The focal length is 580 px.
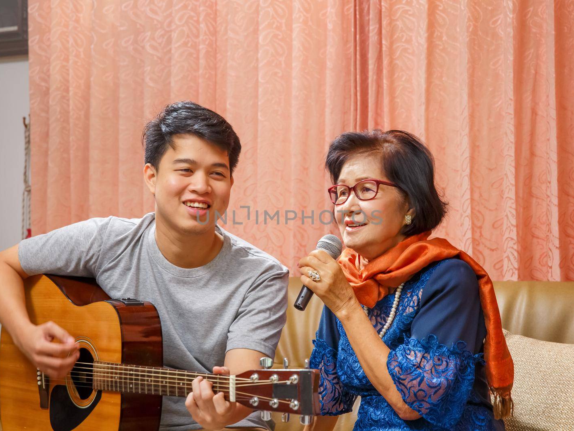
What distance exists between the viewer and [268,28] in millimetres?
2729

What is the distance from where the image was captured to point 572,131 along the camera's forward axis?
2392 mm

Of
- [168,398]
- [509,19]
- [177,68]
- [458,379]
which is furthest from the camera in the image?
[177,68]

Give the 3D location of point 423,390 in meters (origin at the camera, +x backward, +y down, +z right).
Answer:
(-1.20, 0.36, 0.28)

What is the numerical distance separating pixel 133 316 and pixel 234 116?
150 centimetres

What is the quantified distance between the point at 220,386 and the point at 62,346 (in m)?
0.55

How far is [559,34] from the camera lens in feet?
7.88

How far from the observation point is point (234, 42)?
2795 millimetres

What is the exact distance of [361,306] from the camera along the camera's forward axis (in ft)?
4.40

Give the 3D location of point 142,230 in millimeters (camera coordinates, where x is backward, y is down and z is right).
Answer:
(-1817, 46, -454)

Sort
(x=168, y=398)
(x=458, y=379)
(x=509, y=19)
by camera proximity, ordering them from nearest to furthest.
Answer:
(x=458, y=379), (x=168, y=398), (x=509, y=19)

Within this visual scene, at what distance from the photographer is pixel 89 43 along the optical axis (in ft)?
10.1

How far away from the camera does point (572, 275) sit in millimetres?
2396

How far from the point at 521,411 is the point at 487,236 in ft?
2.77

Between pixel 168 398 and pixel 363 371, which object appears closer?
pixel 363 371

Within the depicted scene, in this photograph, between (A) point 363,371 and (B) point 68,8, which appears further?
(B) point 68,8

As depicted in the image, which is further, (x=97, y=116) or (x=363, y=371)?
(x=97, y=116)

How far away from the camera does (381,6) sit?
259 centimetres

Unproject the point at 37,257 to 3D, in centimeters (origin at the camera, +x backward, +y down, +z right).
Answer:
(-176, 13, -76)

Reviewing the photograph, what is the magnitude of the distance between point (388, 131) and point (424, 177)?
16cm

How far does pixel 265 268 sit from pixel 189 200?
30 centimetres

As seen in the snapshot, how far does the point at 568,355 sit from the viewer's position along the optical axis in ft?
5.93

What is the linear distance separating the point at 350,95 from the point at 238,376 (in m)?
1.70
